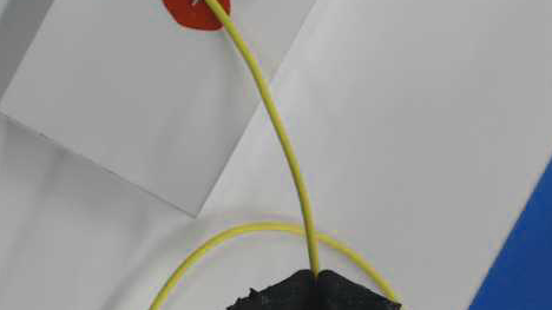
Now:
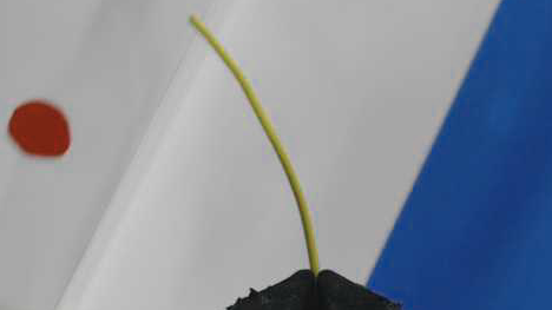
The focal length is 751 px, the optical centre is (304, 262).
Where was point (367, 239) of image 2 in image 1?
[531, 147]
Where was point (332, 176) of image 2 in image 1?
[498, 75]
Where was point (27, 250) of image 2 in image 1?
[182, 135]
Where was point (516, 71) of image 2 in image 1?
out of view
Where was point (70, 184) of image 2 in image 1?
[230, 64]
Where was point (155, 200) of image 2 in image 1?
[311, 91]
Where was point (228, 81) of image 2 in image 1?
out of view
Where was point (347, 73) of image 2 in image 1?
out of view
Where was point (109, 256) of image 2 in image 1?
[261, 149]
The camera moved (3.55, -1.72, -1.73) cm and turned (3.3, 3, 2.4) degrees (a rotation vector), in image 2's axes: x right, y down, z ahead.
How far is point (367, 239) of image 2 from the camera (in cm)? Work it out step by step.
In image 1: (531, 147)
Lens distortion: small
Corrected for the turn = (531, 147) rotated by (-3.3, -3, -2.4) degrees = (483, 184)
Disparity in x = 483 − 367 = 116 px
Pixels from centre = 483 − 304 = 179 px
Depth = (focal length × move right − pixels from centre × move ahead) ÷ disparity = (751 × 3.55 − 179 × (-1.73)) ÷ 116 = (2666.05 − (-309.67)) ÷ 116 = 2975.72 ÷ 116 = 25.7 cm
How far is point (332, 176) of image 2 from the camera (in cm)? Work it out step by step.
In image 1: (498, 75)
Lens distortion: small
Corrected for the turn = (498, 75) rotated by (-3.3, -3, -2.4) degrees = (448, 115)
Disparity in x = 448 − 332 = 116 px
Pixels from centre = 448 − 304 = 144 px
Depth = (focal length × move right − pixels from centre × move ahead) ÷ disparity = (751 × 3.55 − 144 × (-1.73)) ÷ 116 = (2666.05 − (-249.12)) ÷ 116 = 2915.17 ÷ 116 = 25.1 cm
